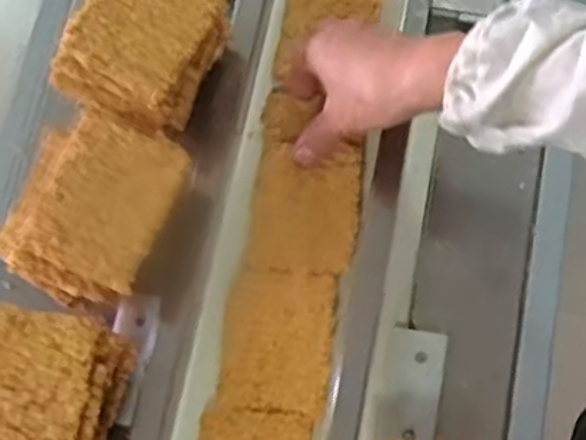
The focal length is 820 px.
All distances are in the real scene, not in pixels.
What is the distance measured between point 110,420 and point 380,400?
0.17 meters

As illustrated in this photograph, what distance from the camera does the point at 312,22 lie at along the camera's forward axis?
0.59 m

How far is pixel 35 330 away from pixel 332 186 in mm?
196

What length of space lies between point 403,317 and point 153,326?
16.6 centimetres

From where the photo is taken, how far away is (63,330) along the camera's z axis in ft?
1.59

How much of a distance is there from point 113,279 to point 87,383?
0.197 ft

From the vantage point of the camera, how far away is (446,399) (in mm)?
514

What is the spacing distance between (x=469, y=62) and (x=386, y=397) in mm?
213

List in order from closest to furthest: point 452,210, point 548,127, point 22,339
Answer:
1. point 548,127
2. point 22,339
3. point 452,210

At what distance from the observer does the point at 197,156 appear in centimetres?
58.5

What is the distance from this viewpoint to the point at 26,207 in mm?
512

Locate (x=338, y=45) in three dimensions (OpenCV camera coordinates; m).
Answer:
(0.028, -0.102, 0.499)

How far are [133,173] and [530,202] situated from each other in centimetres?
25.1

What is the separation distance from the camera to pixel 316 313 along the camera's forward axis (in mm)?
520

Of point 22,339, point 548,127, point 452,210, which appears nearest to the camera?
point 548,127

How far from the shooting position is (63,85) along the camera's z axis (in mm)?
530

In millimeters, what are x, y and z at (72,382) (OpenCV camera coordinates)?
(-120, 91, 473)

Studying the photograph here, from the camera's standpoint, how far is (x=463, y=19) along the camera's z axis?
0.59 metres

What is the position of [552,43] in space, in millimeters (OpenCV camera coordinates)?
(127, -86, 398)

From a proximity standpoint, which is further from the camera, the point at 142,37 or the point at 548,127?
the point at 142,37

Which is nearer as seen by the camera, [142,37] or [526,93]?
[526,93]

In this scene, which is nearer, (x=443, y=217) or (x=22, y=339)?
(x=22, y=339)

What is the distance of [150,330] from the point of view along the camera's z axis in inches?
22.09
